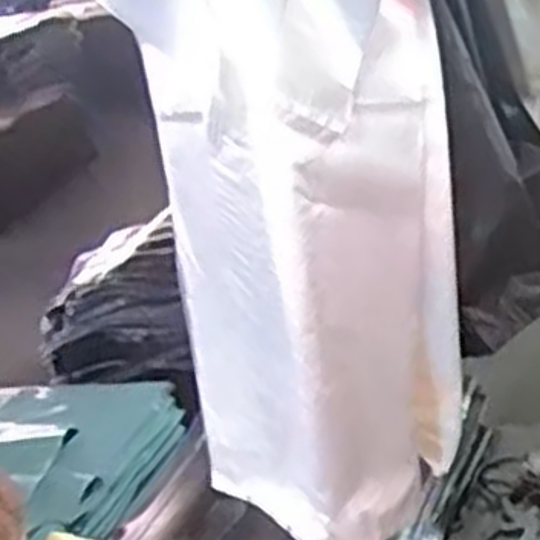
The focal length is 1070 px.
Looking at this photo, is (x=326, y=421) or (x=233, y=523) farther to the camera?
(x=233, y=523)

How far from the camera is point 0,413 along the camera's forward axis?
276.0 cm

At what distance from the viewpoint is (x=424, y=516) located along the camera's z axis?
190.3cm

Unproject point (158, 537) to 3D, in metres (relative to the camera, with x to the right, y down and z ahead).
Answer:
(-0.205, 0.498, 2.023)

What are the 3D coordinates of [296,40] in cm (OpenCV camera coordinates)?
(1.7, -14.7, 68.3)

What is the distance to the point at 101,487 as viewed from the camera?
2.23 metres

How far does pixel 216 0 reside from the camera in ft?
2.31

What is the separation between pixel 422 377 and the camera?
823mm

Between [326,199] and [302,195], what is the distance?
0.02m

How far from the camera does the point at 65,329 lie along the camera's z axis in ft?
9.17

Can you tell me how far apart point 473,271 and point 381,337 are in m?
0.10

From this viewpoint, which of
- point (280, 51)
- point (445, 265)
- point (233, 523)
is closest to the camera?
point (280, 51)

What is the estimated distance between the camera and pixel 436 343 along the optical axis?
0.78m

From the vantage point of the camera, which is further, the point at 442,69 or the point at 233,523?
the point at 233,523

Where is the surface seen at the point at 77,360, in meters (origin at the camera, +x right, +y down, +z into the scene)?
(-0.485, 0.228, 2.770)

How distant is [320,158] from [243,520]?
1368 millimetres

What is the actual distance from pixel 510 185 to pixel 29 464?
5.794 ft

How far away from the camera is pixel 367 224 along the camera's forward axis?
724mm

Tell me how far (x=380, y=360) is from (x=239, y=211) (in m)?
0.14

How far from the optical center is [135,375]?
267.8cm

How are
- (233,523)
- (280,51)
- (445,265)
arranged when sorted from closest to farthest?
(280,51)
(445,265)
(233,523)

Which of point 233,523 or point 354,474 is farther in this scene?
point 233,523

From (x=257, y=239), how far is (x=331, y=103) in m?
0.10
